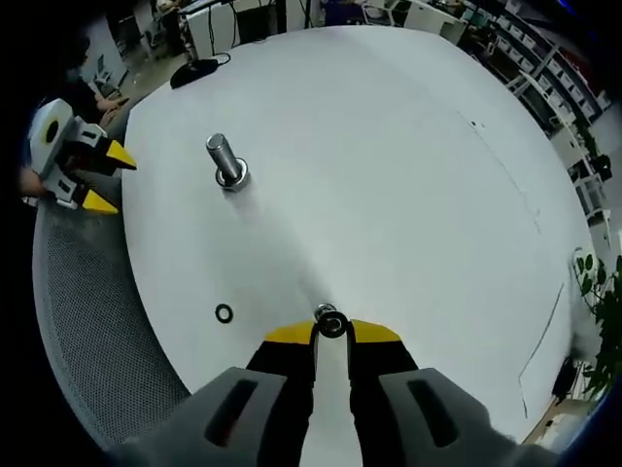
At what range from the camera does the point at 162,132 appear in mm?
232

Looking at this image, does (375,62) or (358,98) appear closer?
(358,98)

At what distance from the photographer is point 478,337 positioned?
0.175 m

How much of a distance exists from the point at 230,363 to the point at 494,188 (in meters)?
0.420

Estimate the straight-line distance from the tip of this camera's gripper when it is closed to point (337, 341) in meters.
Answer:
0.064

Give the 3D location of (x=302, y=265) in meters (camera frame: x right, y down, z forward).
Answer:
(-0.020, 0.031, 0.189)

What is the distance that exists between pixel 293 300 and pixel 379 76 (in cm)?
38.9

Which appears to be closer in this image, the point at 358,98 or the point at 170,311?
the point at 170,311

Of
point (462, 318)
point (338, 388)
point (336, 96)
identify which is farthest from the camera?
point (336, 96)

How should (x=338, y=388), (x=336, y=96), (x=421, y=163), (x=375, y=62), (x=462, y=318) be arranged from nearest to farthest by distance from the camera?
(x=338, y=388) → (x=462, y=318) → (x=421, y=163) → (x=336, y=96) → (x=375, y=62)

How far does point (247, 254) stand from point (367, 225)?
123 mm

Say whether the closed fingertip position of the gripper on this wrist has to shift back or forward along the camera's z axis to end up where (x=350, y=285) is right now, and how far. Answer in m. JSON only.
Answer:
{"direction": "forward", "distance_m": 0.059}

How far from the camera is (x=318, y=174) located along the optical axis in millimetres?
217

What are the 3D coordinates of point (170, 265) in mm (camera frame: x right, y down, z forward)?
(-171, 37, 179)

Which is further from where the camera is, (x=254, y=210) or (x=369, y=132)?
(x=369, y=132)

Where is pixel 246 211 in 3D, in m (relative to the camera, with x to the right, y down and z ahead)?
(-0.080, -0.021, 0.201)

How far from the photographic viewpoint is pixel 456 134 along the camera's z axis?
0.852ft

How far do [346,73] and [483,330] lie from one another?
0.449 meters

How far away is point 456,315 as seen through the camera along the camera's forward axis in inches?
7.16

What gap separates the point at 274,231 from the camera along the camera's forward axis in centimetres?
19.7

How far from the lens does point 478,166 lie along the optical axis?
0.245 meters

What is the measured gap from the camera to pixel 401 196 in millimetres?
217

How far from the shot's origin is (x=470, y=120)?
0.281 meters

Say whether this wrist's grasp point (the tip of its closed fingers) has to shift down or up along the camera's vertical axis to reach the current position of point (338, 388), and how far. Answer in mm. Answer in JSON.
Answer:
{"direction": "down", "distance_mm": 97}

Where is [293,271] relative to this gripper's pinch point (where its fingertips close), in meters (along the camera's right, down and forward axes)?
(-0.040, -0.018, 0.059)

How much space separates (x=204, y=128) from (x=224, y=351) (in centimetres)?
28.7

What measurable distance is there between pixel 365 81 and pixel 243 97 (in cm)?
20.6
